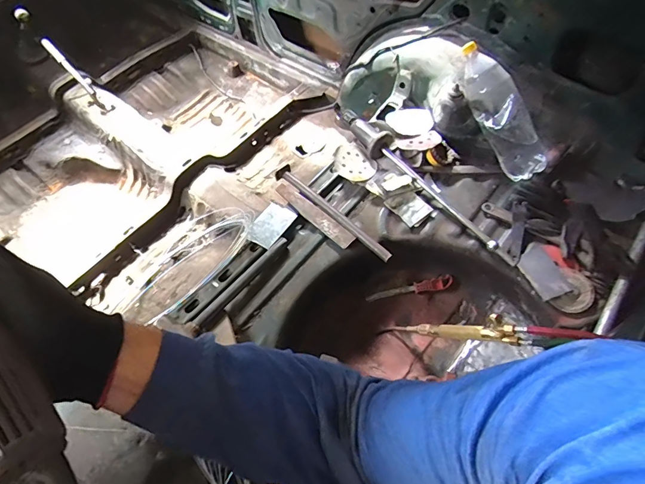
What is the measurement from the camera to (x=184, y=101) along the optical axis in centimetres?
179.0

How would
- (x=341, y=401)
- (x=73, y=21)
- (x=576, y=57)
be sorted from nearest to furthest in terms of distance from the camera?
(x=341, y=401) → (x=576, y=57) → (x=73, y=21)

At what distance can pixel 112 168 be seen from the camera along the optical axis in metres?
1.568

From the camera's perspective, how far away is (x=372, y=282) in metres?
1.042

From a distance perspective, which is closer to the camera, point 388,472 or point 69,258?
point 388,472

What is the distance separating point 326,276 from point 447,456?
2.653 feet

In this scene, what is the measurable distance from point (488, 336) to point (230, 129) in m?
1.330

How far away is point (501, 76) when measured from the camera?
89.9 centimetres

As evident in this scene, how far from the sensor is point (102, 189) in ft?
5.209

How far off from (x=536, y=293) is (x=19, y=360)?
882 millimetres

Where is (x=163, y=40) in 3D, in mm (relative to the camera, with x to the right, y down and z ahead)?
(-789, -999, 2006)

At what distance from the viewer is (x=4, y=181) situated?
60.58 inches

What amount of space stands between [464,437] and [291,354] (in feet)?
0.558

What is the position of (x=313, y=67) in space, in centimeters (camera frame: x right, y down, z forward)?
(-3.3, -67.4, 156.2)

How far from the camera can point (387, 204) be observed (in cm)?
98.9

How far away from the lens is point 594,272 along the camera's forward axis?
2.758 ft

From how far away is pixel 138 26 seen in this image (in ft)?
6.363

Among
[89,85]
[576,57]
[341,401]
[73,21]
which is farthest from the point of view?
[73,21]

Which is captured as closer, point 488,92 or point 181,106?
point 488,92

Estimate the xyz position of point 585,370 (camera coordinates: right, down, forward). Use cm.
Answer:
(15.2, 7.4, 23.5)

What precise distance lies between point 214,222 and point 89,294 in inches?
17.31

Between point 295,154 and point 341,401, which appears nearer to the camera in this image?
point 341,401

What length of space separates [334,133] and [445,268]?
702mm
